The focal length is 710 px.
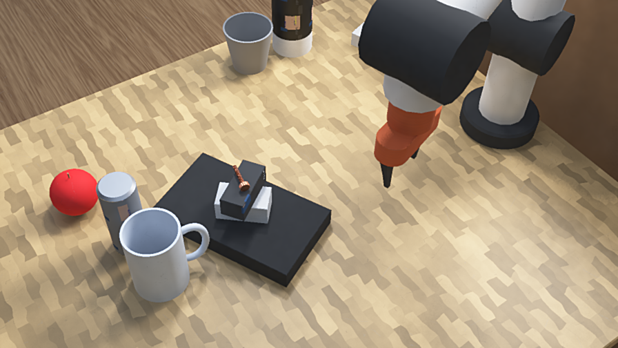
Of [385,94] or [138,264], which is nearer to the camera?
[385,94]

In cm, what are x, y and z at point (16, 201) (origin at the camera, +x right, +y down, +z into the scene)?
(-45.5, 4.2, 109.8)

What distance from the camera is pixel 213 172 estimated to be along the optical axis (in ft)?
3.617

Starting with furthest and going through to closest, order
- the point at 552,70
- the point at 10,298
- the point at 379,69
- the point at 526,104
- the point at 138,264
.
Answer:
the point at 552,70, the point at 526,104, the point at 10,298, the point at 138,264, the point at 379,69

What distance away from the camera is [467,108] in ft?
3.959

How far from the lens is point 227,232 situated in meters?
1.027

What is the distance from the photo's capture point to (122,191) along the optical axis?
3.090 ft

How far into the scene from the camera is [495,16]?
3.464 feet

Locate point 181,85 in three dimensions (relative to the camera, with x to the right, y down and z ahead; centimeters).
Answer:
(-23.1, -15.9, 128.0)

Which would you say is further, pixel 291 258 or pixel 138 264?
pixel 291 258

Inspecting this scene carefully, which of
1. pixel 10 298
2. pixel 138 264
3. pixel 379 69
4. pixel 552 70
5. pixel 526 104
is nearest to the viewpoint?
pixel 379 69

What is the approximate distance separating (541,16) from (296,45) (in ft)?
1.521

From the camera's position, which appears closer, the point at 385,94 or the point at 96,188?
the point at 385,94

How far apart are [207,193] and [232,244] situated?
0.341 feet

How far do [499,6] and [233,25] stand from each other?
48.3 cm

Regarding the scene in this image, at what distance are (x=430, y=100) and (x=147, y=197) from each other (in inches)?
20.16

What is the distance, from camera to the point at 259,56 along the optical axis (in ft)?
4.163

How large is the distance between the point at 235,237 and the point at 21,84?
1508 millimetres

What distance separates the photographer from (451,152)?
1.185 metres

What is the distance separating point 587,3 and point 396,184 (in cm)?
42.9

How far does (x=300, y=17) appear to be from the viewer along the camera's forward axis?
1273 millimetres

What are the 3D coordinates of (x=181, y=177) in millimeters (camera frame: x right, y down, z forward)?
(-198, 5, 1094)

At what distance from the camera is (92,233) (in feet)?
3.481
